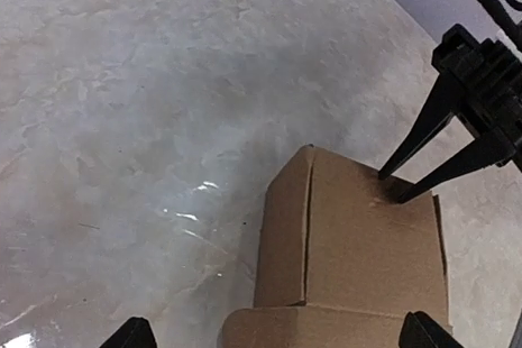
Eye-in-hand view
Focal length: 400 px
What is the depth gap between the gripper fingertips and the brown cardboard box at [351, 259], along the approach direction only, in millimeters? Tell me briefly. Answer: Estimated 97 mm.
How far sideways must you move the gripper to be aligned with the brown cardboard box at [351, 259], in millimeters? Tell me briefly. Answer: Estimate: 44 mm to the right.
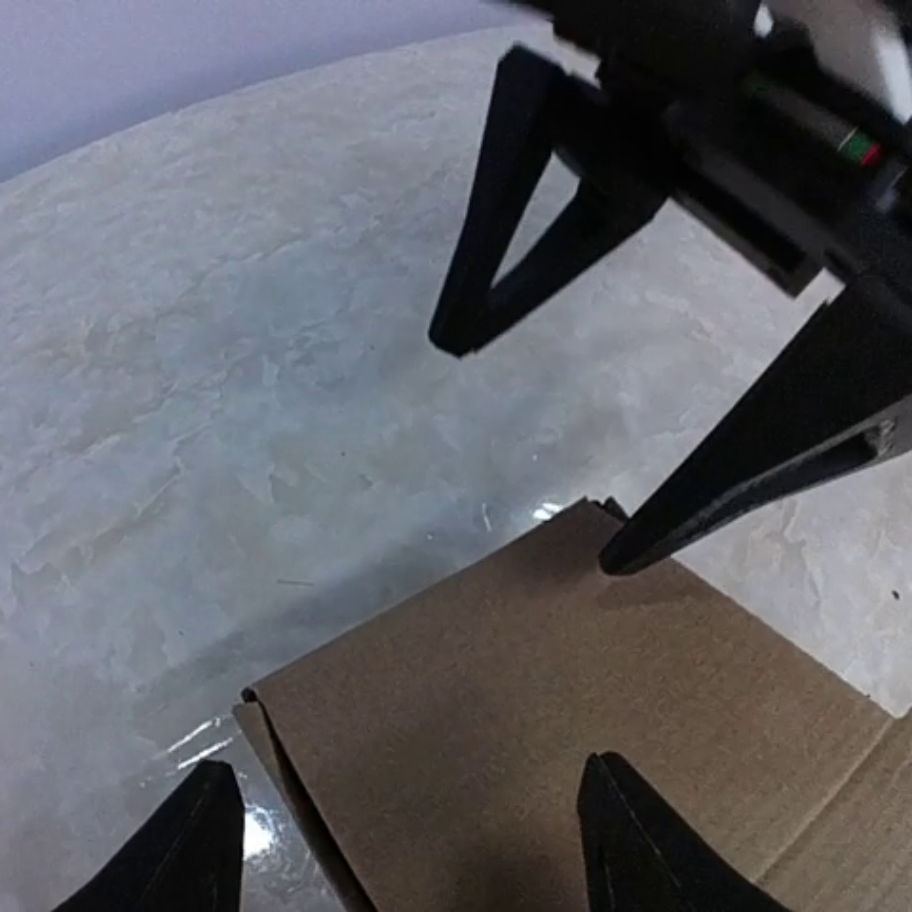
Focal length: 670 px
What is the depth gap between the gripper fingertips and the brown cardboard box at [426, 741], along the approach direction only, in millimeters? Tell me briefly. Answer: Estimated 31 mm.
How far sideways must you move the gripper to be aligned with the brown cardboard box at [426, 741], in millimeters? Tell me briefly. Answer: Estimate: 4 mm to the right.
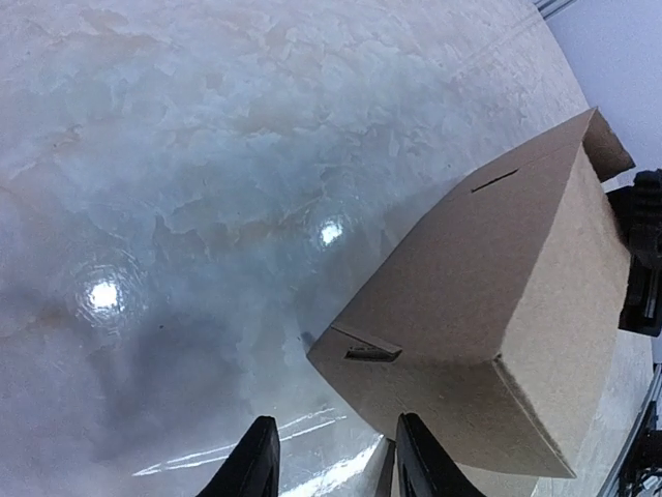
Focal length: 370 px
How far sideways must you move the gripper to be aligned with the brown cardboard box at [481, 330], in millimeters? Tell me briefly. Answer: Estimate: 33 mm to the right.
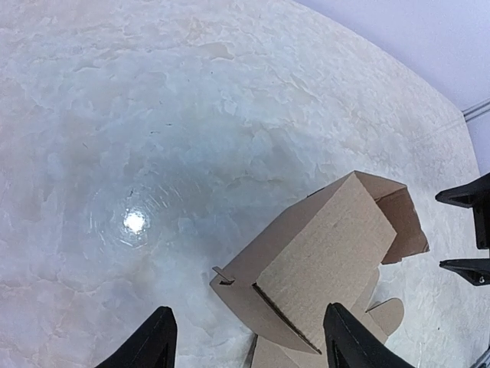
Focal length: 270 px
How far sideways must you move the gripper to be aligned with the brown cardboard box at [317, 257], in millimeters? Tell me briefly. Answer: Estimate: 40 mm to the right.
